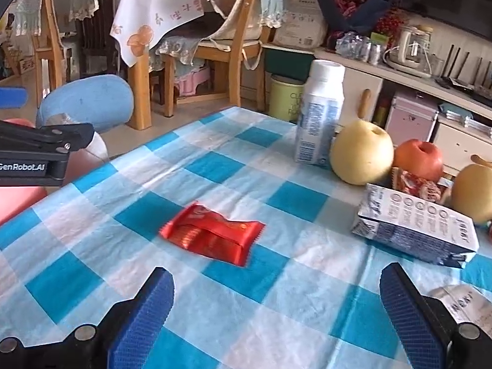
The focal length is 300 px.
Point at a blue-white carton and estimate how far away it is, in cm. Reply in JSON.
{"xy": [417, 225], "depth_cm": 27.5}
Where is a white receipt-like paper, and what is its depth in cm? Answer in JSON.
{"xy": [474, 311], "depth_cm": 19.7}
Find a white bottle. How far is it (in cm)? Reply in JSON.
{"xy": [320, 118], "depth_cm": 36.6}
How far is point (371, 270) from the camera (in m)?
0.261
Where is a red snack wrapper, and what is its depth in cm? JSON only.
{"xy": [212, 235], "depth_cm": 24.6}
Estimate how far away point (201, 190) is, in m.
0.325
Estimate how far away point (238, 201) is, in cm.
32.0
